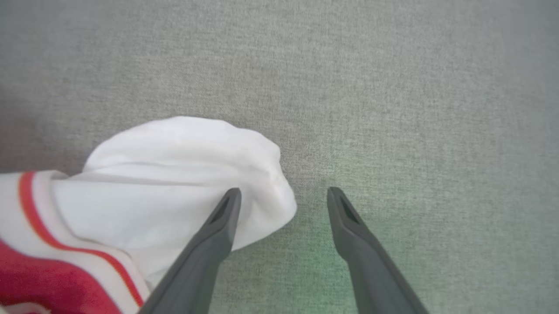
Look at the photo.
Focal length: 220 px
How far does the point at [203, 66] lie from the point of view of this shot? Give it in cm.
around 12.4 centimetres

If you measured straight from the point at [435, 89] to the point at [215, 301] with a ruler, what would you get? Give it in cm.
around 17.5 centimetres

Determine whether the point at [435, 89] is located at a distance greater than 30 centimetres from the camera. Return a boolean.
false

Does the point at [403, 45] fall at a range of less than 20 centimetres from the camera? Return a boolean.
true

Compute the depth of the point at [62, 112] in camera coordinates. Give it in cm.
around 11.2 centimetres

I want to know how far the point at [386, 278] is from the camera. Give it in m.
around 0.062 metres

